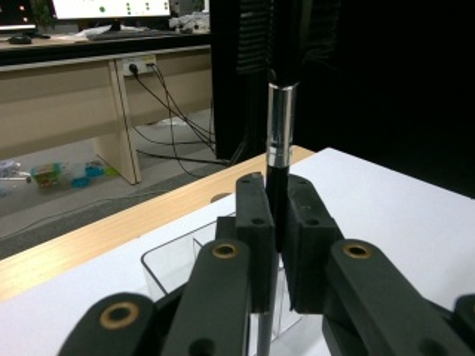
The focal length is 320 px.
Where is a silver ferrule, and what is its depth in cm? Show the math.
Location: (281, 114)
Edge pixels: (278, 167), (282, 88)
Span in the image = √((282 − 278)² + (167 − 88)²) = 79 px
Actual span ≈ 2.2 cm
Distance from the camera = focal length × actual span / span in the image = 320 × 2.2 / 79 = 8.9 cm
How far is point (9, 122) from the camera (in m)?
1.323
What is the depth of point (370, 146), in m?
1.088
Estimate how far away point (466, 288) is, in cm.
30.9
